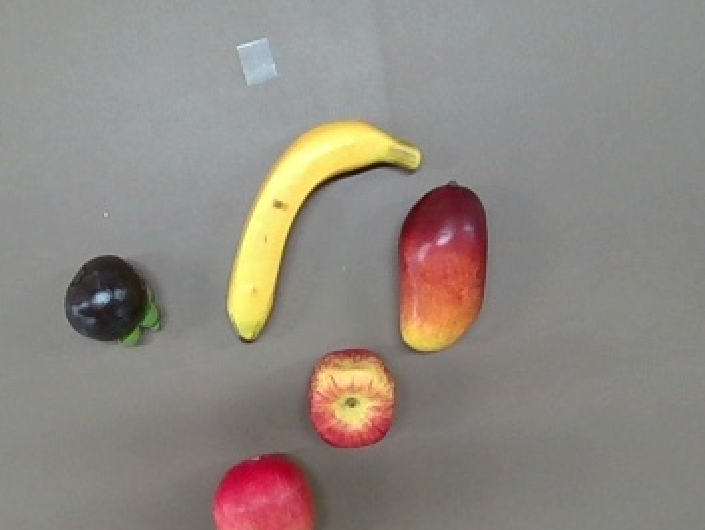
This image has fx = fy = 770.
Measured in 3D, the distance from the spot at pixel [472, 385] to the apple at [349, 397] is 12 cm.
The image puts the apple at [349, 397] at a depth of 55 cm.
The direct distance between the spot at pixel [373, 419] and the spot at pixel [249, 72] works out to 27 cm.
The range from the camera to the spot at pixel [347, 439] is 55 cm.
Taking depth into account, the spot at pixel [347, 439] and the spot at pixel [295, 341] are 9 cm apart.
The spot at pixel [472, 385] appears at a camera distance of 61 cm.
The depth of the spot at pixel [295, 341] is 60 cm.
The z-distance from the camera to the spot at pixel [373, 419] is 54 cm.
